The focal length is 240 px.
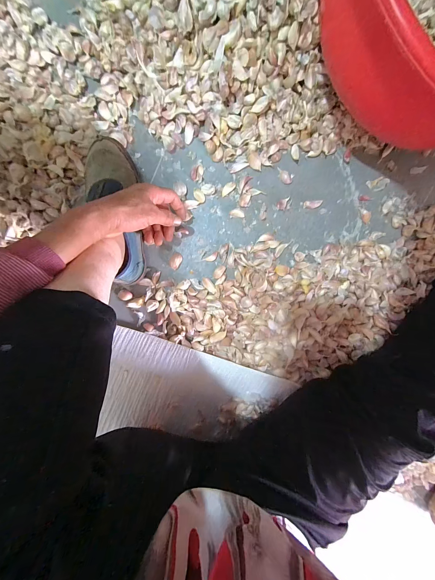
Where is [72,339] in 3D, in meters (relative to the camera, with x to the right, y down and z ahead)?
(-0.144, 0.049, 0.237)

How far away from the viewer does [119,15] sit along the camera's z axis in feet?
1.18

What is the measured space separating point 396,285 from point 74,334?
0.50 metres

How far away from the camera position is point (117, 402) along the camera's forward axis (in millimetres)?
445

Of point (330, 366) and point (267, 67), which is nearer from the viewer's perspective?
point (267, 67)

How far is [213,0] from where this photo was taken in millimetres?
320

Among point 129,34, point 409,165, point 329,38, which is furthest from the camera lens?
point 409,165

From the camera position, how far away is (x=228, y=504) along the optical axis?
0.706 ft

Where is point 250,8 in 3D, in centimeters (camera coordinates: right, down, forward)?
(4.4, -38.0, 32.4)

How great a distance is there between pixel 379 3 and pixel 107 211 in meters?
0.34

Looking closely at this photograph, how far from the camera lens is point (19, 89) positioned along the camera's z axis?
14.76 inches

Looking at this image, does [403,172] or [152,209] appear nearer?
[152,209]

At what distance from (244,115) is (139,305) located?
1.204 feet

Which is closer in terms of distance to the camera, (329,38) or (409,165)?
(329,38)

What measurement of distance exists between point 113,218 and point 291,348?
1.146 feet

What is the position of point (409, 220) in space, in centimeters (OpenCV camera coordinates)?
(36.3, -13.1, 45.4)

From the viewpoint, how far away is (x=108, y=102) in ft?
1.29

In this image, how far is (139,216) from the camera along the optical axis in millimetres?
313

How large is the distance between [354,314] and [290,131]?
339 mm

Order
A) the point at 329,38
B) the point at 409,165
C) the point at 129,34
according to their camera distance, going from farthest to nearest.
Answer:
the point at 409,165 → the point at 129,34 → the point at 329,38

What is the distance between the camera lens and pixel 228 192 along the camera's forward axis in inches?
16.67

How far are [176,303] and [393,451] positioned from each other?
394 mm

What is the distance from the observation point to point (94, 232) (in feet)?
0.93
